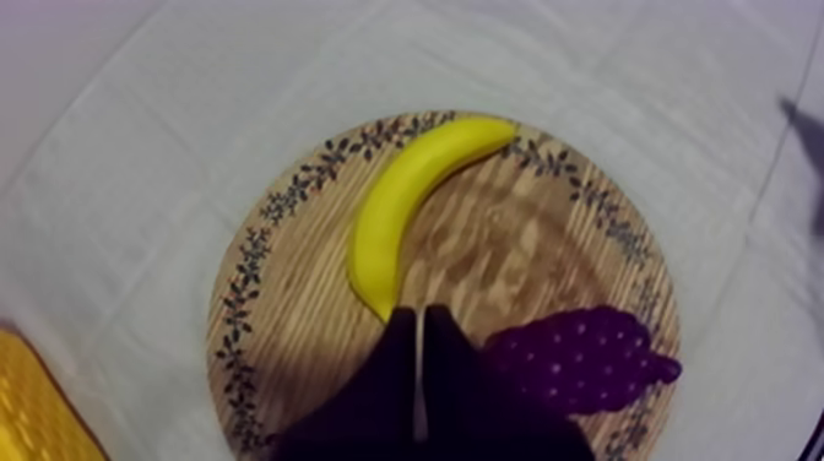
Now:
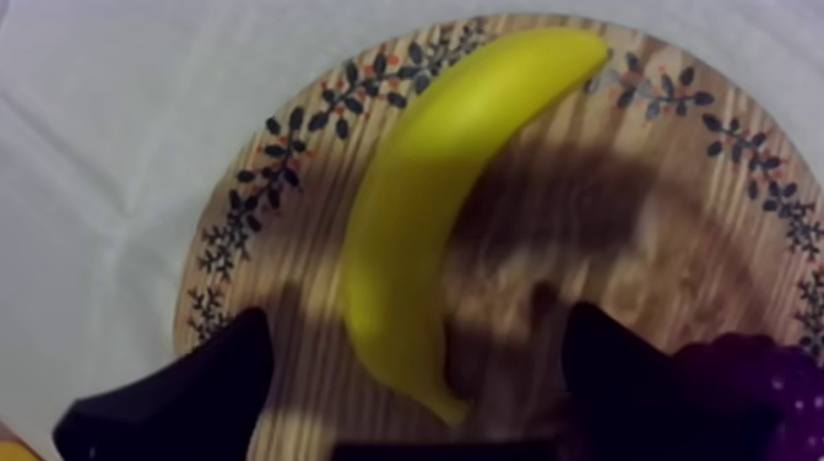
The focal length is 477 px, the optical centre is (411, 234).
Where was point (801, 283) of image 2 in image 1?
[634, 285]
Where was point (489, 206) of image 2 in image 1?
[438, 212]
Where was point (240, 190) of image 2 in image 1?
[300, 176]
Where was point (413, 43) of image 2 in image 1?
[413, 119]
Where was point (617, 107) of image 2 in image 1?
[518, 167]
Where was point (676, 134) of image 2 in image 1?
[551, 186]
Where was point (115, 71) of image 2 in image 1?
[227, 94]
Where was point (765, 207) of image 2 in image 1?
[607, 234]
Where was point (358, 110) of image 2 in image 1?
[377, 148]
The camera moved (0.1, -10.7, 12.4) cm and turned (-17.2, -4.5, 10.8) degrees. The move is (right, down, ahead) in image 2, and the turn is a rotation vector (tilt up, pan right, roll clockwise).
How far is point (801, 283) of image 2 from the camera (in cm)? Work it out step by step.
In image 1: (634, 285)
Lens distortion: too large to triangulate
Depth by eye ≈ 15.6 cm
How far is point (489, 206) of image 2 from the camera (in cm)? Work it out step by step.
In image 1: (438, 212)
Lens distortion: small
With the camera's turn undone = (438, 212) rotated by (17.2, 4.5, -10.8) degrees = (460, 53)
Parallax in y = 53 - 206 = -153 px
Pixels from centre = 53 - 234 = -181 px
Depth = (focal length · move down - pixels from centre · move ahead) / parallax = (477 · (-10.7) - (-181) · 12.4) / (-153) = (-5103.9 - (-2244.4)) / (-153) = -2859.5 / (-153) = 18.7 cm
